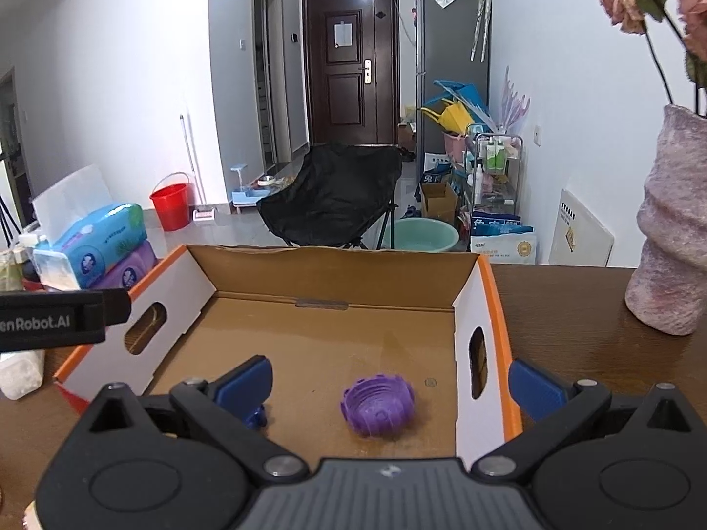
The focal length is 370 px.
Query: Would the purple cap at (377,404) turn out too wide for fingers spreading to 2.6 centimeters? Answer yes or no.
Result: yes
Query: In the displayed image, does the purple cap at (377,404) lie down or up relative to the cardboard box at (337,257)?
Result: down
